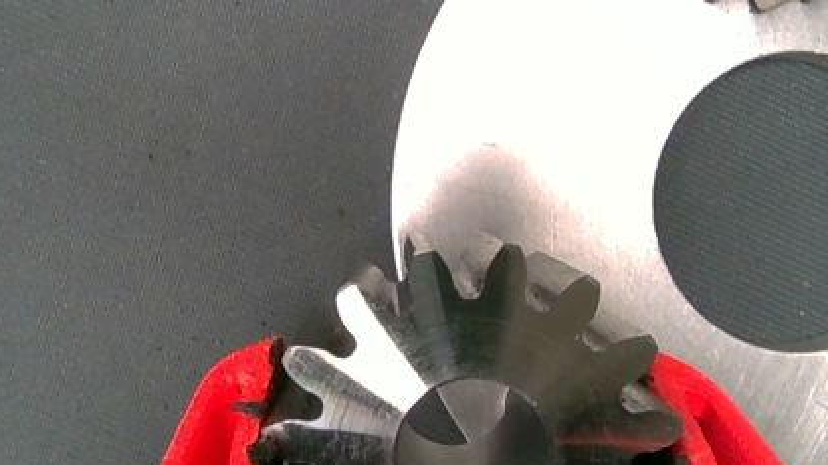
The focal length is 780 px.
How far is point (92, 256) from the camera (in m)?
0.134
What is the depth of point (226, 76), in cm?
13.4
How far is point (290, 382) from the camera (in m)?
0.084
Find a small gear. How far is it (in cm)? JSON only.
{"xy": [472, 446], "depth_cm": 7.8}
